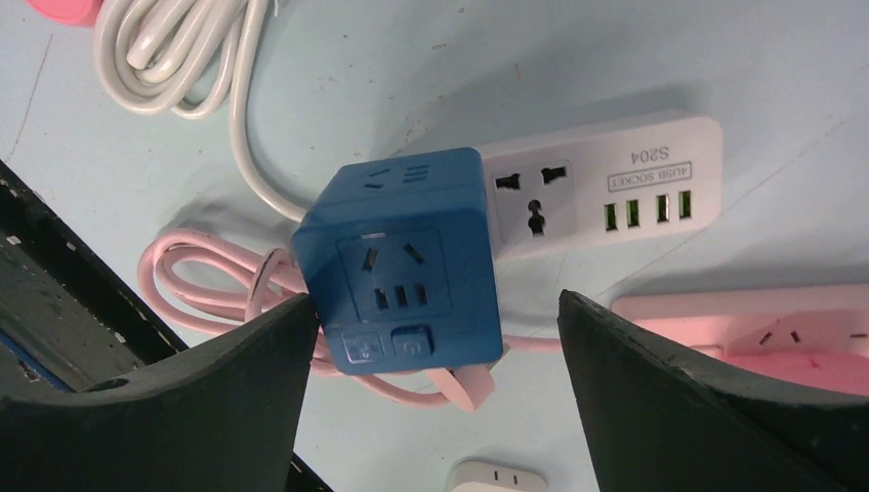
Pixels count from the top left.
Operator: To make 'the white power strip located at column 614, row 181 is ___ the camera than the white plug located at column 487, row 472' false, which would you put in the blank, farther from or closer to?
Robot: Farther from
Operator: If the blue plastic cube socket located at column 390, row 240 started tipping sideways toward the white power strip located at column 614, row 181, which side of the blue plastic cube socket located at column 390, row 240, right or left as the camera sees it, would need a brace?
Robot: Right
Operator: If some code reports x(the white power strip located at column 614, row 181) < x(the blue plastic cube socket located at column 390, row 240) for this photo, which way across the image, right or left, does its x-axis run?
Robot: Left
